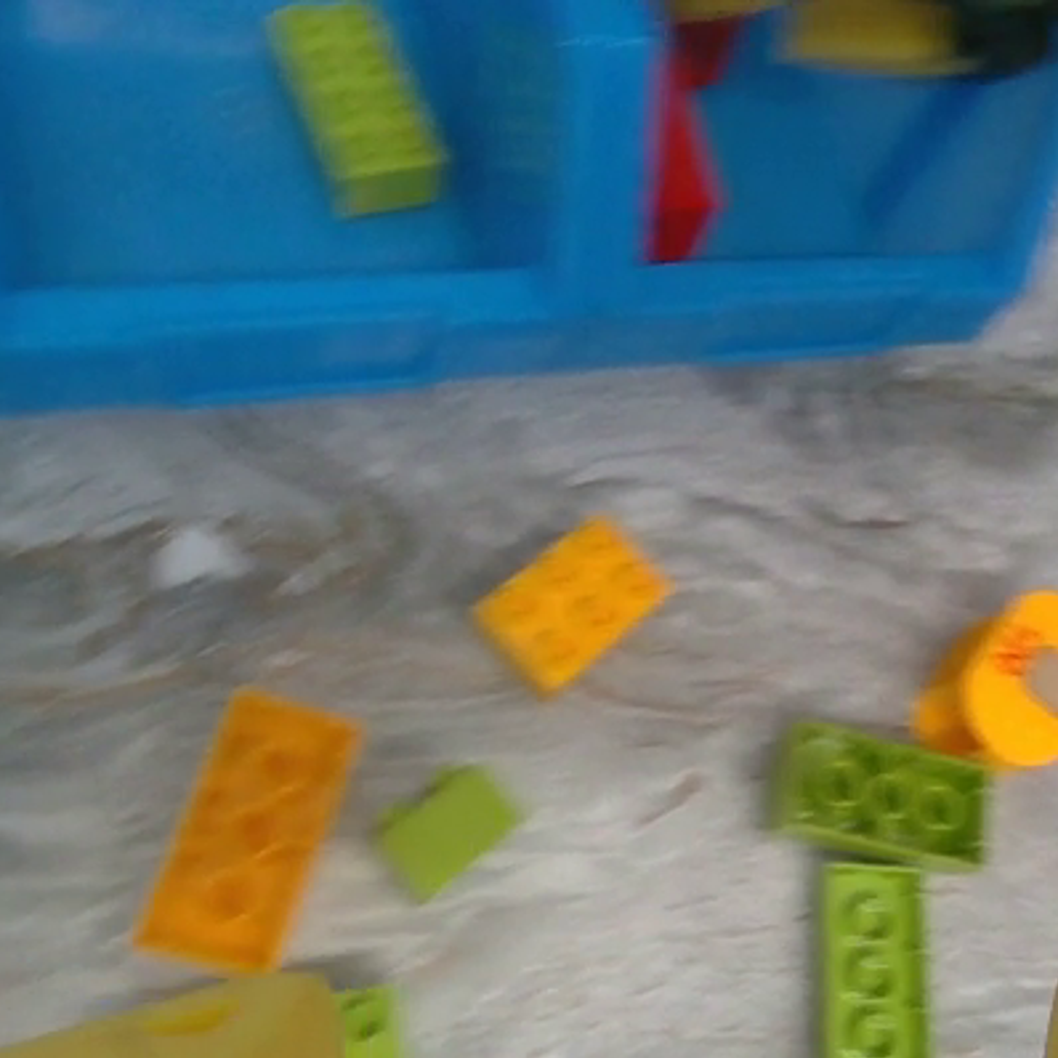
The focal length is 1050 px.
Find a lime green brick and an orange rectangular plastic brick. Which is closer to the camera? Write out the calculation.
Lime green brick: pixel (360, 105), depth ≈ 31.8 cm
Orange rectangular plastic brick: pixel (267, 798), depth ≈ 25.0 cm
Compare the depths: 25.0 < 31.8
Closer: orange rectangular plastic brick
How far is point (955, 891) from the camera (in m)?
0.325
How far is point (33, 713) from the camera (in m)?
0.259
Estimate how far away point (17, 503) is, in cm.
27.3
